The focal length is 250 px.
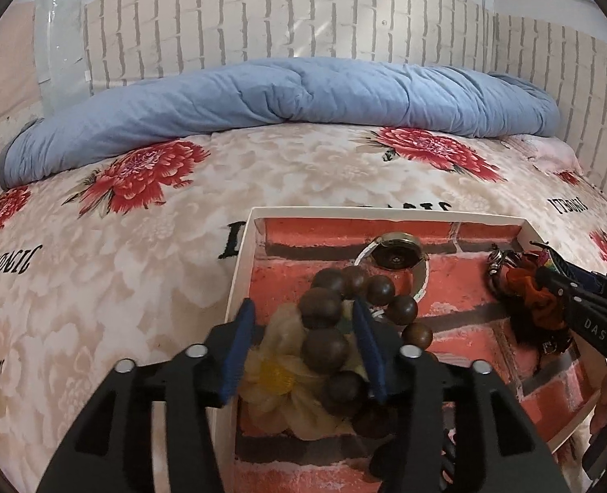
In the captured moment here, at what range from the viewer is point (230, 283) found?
7.78 inches

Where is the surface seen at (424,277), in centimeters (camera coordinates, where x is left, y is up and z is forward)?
(-9.2, -2.4, 17.6)

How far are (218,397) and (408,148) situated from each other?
499 millimetres

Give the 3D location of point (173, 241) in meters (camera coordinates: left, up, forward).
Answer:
(0.133, 0.005, 0.233)

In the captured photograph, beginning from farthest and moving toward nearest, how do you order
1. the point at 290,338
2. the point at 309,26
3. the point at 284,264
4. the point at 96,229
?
the point at 309,26 → the point at 96,229 → the point at 284,264 → the point at 290,338

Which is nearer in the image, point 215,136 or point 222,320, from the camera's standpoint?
point 222,320

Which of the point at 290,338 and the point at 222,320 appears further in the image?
the point at 222,320

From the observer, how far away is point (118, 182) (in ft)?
1.080

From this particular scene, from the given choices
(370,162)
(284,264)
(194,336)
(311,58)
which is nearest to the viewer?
(194,336)

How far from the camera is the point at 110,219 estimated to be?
26.0 centimetres

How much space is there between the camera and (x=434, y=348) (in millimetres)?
153

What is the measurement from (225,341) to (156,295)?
0.452ft

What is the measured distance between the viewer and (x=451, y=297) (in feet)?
0.610

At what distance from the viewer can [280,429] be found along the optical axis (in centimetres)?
11.1

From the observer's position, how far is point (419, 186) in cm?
31.5

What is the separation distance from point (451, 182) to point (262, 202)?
276mm

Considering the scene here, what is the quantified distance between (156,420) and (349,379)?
128 mm

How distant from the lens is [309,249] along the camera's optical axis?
22.5cm

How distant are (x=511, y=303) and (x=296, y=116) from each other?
0.512m

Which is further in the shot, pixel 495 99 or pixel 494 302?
pixel 495 99

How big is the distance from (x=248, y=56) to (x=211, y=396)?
0.984 m

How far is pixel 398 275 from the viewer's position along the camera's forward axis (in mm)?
203

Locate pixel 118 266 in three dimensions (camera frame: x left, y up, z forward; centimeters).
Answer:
(18.5, -2.1, 20.2)
